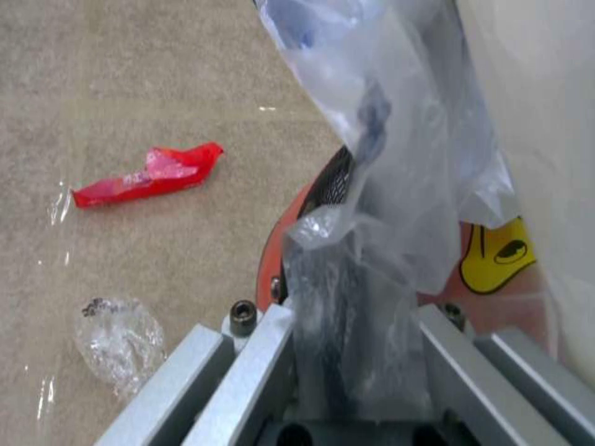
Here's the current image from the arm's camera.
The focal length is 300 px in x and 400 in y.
Looking at this photo, is the spot at (277, 179) farther from the camera than the spot at (21, 296)? Write 1 for yes and 0 for no. Answer: 1
What's the camera depth reading for the spot at (28, 24)? Reply in plain English. Answer: Its depth is about 60.1 centimetres.
How far does the camera sit from the spot at (96, 114)? Reply in plain English. Answer: Its depth is about 55.5 centimetres.
Is it the spot at (243, 242) or the spot at (114, 39) that's closer to the camera? Reply in plain English. Answer: Going with the spot at (243, 242).
At what distance from the camera does the spot at (37, 20) appear? Reply in plain English. Answer: Roughly 61.1 centimetres.
Could you tell me how far apart the spot at (21, 296) and the spot at (96, 114) really are? Reply in plain English. Answer: Around 26.8 centimetres, point to point.
distance the spot at (37, 20) and the spot at (277, 179)
Reply in plain English. Answer: roughly 54.5 centimetres
